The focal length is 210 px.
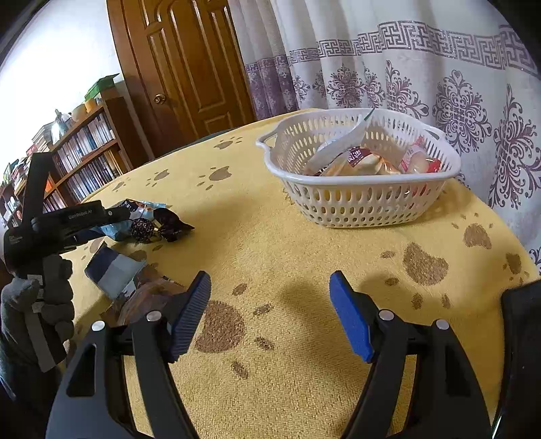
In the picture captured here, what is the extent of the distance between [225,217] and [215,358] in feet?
0.50

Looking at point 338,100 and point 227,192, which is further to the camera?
point 338,100

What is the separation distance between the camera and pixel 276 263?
0.17 metres

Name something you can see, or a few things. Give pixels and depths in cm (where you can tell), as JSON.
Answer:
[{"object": "bare cloth", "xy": [271, 236], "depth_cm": 19.5}, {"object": "dark patterned wrapper", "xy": [156, 225]}, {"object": "white perforated basket", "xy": [358, 203], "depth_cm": 13.4}]

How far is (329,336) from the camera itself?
0.12 meters

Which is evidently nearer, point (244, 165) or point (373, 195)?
point (373, 195)

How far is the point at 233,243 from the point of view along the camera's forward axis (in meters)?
0.20

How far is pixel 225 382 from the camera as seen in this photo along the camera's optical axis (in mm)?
104

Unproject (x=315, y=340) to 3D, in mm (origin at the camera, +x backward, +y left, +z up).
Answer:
(-116, -31, -77)

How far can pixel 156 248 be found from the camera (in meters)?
0.22

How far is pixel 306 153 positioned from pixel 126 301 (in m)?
0.26

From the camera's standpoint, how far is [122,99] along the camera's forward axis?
94.8 cm

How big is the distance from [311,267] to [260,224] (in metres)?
0.07

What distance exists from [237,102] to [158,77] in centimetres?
57.4

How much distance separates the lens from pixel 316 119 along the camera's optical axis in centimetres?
23.5

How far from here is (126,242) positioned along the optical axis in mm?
245

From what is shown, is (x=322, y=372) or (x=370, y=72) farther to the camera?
(x=370, y=72)

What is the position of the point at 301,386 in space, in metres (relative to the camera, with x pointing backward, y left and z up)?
(-0.095, -0.020, -0.100)
